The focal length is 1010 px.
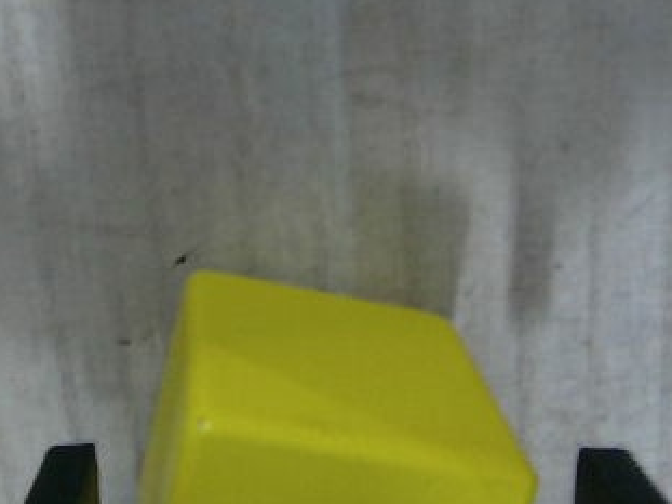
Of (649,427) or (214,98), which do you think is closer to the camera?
(214,98)

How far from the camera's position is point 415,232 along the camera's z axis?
18.0 cm

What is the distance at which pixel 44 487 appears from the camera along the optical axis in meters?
0.13

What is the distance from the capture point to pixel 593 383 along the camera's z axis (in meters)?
0.20

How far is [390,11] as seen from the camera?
0.537 feet

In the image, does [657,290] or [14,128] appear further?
[657,290]

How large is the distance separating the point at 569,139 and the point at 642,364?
48 millimetres

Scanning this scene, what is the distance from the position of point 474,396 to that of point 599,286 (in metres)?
0.04

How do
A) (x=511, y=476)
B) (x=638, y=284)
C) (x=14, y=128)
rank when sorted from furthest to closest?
(x=638, y=284), (x=14, y=128), (x=511, y=476)

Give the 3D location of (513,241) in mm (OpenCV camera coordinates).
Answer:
(31, -2, 183)

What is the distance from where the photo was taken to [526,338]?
191mm

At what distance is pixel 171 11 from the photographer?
0.16 meters

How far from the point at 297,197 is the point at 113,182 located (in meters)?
0.03

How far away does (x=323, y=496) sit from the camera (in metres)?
0.14

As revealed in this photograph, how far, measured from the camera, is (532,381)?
195 millimetres

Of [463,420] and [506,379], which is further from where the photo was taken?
[506,379]

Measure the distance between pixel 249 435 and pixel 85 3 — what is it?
0.07 metres

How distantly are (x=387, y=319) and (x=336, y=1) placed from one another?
0.177 ft

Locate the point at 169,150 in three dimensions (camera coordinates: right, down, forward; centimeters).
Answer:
(-2.8, -1.7, 16.8)

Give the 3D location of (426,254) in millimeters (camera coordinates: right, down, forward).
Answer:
(16, 0, 182)

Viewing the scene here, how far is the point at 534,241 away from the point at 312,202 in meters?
0.04

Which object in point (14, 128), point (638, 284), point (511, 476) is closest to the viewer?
point (511, 476)

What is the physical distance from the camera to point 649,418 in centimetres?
20.2
